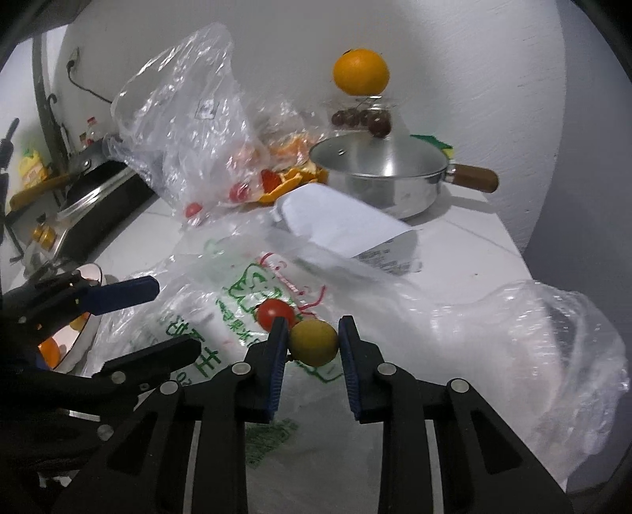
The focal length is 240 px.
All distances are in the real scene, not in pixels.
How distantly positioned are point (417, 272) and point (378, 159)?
0.13m

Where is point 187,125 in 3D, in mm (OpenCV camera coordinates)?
(-171, -182, 266)

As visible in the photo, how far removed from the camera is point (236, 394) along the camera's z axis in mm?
65

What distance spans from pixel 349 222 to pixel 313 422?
0.13 meters

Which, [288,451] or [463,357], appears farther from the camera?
[463,357]

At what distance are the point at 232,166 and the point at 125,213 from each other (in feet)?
0.95

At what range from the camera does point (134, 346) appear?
17.0 centimetres

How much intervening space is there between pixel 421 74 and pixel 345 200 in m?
0.44

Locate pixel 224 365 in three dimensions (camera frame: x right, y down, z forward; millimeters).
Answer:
(-65, 79, 160)

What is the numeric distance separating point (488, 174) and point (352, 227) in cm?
20.3

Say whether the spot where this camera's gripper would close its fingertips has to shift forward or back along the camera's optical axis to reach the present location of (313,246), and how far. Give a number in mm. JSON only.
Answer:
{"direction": "forward", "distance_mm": 22}

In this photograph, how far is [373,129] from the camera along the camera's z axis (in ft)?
0.78

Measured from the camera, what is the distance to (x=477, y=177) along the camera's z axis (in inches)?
8.61

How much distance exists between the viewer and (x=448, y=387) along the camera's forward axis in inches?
2.47

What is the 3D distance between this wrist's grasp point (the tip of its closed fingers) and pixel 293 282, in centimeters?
4.5

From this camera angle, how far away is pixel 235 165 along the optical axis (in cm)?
28.8

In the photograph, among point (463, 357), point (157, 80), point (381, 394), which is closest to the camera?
point (381, 394)

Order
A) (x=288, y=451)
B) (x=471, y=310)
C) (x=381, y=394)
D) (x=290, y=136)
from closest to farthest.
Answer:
(x=381, y=394) < (x=288, y=451) < (x=471, y=310) < (x=290, y=136)

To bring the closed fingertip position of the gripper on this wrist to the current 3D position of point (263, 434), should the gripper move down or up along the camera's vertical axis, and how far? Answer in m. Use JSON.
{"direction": "down", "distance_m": 0.071}

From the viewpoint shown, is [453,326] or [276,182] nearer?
[453,326]

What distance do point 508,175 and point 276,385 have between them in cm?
66.6

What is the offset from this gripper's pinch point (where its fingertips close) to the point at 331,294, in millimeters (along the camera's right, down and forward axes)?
(12, -13, 28)

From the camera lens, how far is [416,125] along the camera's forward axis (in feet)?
1.44

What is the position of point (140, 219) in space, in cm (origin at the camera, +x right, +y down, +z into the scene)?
(-31.8, -7.2, 36.5)

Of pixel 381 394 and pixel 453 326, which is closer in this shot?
pixel 381 394

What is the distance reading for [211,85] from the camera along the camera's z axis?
0.25m

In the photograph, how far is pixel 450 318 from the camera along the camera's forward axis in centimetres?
16.1
